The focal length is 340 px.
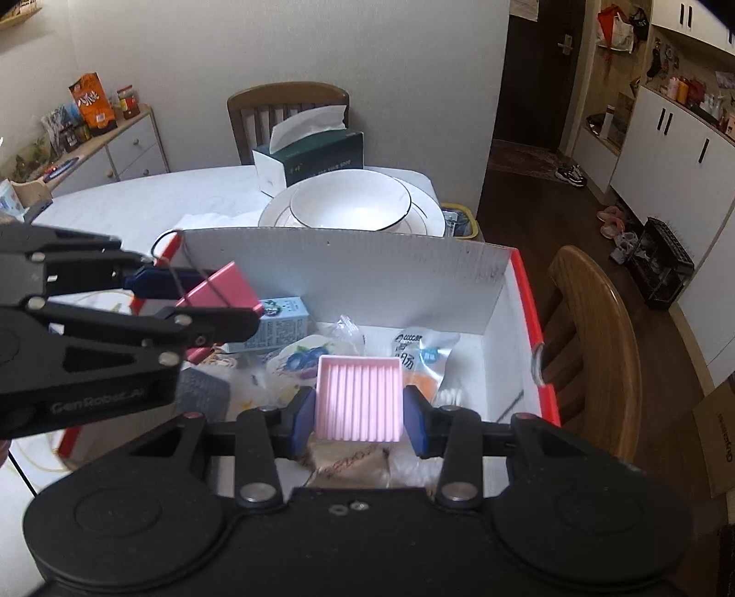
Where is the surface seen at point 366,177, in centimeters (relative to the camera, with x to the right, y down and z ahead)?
(0.6, -14.3, 34.1)

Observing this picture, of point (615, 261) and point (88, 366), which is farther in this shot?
point (615, 261)

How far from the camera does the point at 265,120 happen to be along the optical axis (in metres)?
1.045

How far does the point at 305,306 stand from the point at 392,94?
0.989 m

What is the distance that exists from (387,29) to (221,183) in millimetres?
777

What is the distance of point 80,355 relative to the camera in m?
0.078

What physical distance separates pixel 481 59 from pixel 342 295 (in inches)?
41.15

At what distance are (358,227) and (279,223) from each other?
9.9cm

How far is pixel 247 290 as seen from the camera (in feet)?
0.558

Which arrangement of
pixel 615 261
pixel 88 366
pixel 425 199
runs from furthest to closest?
1. pixel 615 261
2. pixel 425 199
3. pixel 88 366

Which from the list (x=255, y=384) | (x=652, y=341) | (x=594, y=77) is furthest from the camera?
(x=594, y=77)

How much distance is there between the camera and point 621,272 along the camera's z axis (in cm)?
147.9

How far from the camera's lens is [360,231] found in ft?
0.804

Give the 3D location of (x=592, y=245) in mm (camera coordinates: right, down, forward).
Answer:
(1333, -395, 1619)

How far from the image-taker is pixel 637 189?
4.830ft

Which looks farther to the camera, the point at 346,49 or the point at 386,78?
the point at 386,78

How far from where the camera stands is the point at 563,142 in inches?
88.97

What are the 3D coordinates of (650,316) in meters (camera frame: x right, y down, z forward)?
(1.474, 0.011, 1.281)

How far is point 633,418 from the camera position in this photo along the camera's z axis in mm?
215

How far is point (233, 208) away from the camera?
18.34 inches

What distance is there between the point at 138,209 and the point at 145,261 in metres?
0.474

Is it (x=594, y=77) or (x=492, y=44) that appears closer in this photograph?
(x=492, y=44)

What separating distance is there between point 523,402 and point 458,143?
1.146m
